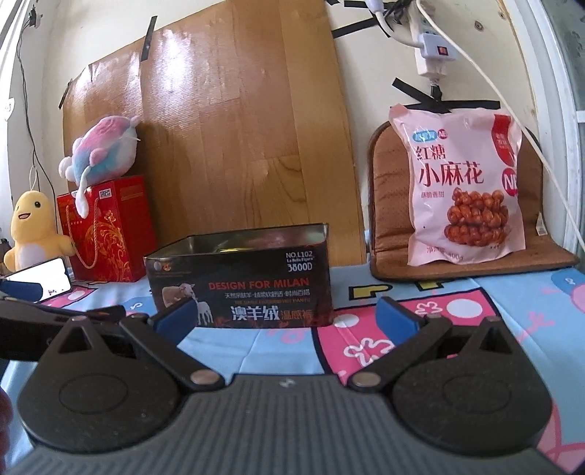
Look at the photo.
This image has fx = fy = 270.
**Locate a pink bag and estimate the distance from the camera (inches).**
464,190, 12 inches

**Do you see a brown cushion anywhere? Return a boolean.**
True

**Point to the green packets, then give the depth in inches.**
Not found.

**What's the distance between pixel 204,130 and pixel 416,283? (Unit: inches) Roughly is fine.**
17

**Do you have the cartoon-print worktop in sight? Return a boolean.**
True

